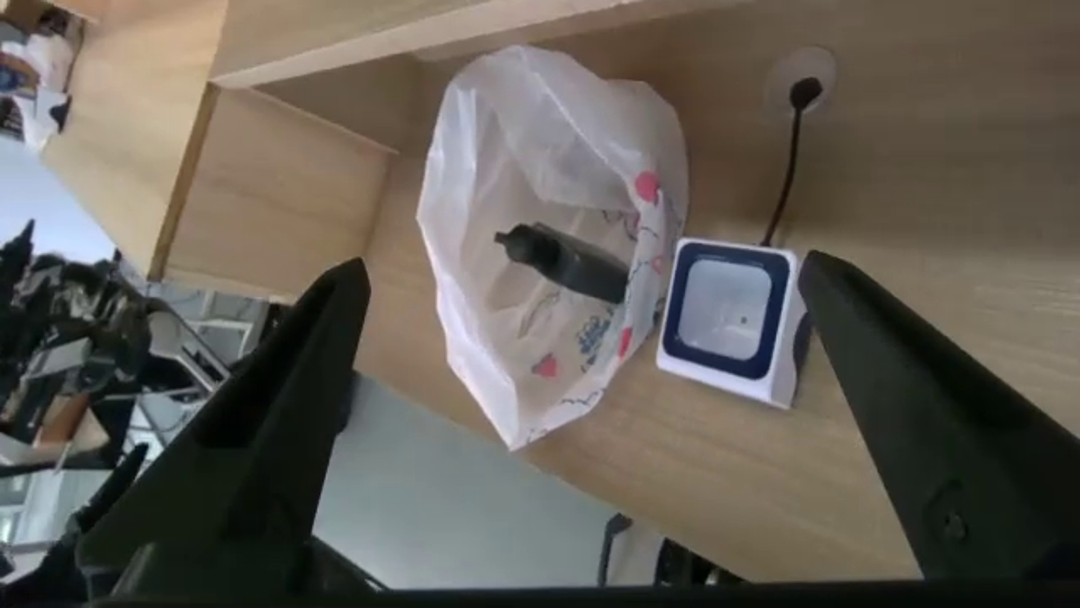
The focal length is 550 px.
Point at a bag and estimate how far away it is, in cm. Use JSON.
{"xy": [557, 152], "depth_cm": 55.1}
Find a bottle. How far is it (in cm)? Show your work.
Pixel: (576, 264)
Opposite edges: (553, 280), (572, 237)
Size in pixels = √((572 - 553)² + (280 - 237)²) = 47 px
Real size ≈ 4.1 cm
Depth = focal length · real size / size in pixels = 550 · 4.1 / 47 = 48.0 cm
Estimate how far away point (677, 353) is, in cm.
42.1
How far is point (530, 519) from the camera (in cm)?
146.3
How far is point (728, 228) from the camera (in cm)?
47.5
